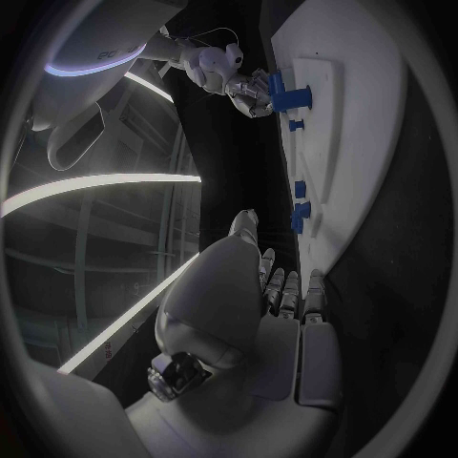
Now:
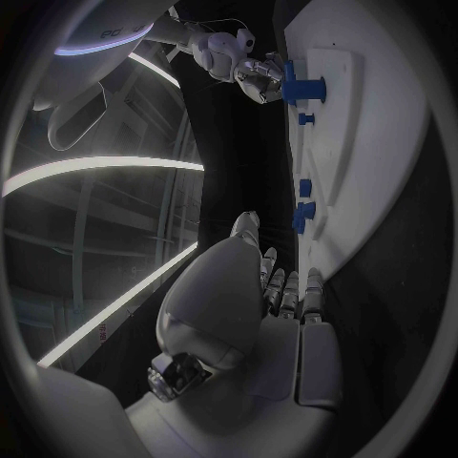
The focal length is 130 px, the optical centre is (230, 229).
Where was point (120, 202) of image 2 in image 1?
[120, 219]
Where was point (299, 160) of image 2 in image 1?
[293, 163]
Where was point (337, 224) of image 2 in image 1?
[331, 220]
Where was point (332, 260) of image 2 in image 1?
[329, 254]
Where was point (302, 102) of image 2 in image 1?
[292, 110]
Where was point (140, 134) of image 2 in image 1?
[137, 150]
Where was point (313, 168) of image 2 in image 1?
[306, 170]
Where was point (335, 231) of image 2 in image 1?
[330, 226]
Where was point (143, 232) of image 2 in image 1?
[144, 247]
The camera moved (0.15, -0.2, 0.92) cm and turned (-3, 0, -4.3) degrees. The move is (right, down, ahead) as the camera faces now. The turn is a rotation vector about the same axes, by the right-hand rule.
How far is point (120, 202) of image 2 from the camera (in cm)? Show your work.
In image 1: (120, 219)
Lens distortion: too large to triangulate
Depth ≈ 158.7 cm
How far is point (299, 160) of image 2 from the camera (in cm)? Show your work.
In image 1: (293, 163)
Lens distortion: too large to triangulate
Depth ≈ 23.2 cm
